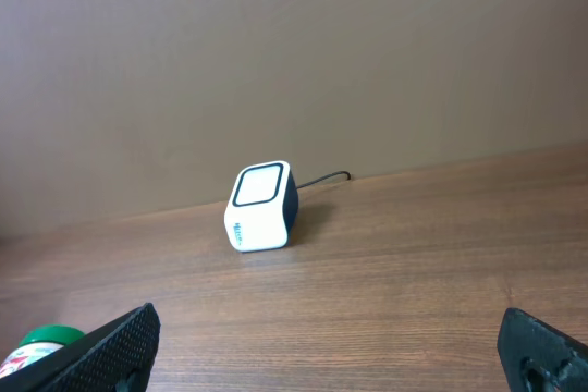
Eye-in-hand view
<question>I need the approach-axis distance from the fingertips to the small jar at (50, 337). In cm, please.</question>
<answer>17.7</answer>
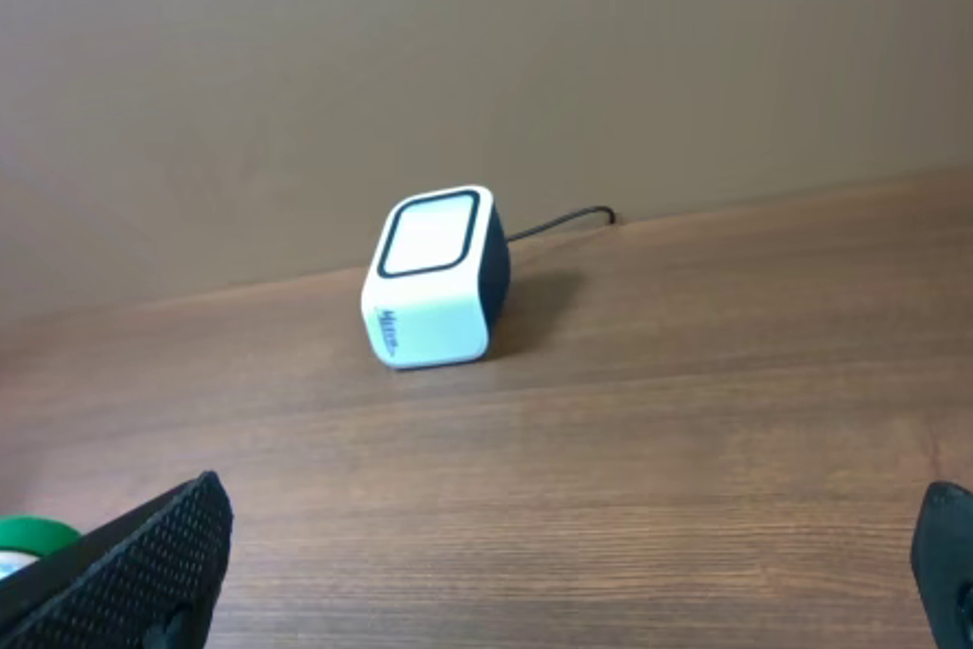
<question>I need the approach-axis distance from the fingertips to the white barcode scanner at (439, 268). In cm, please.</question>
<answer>37.2</answer>
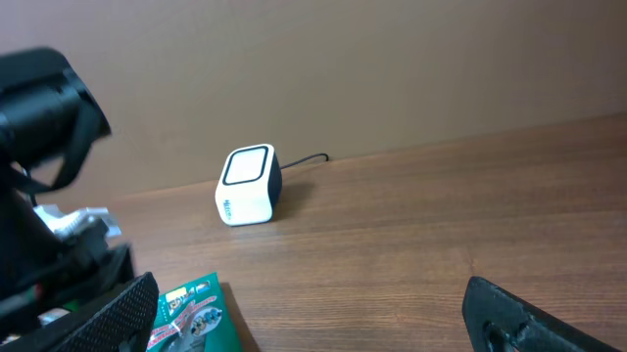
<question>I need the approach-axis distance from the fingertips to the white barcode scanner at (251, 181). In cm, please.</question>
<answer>37.0</answer>
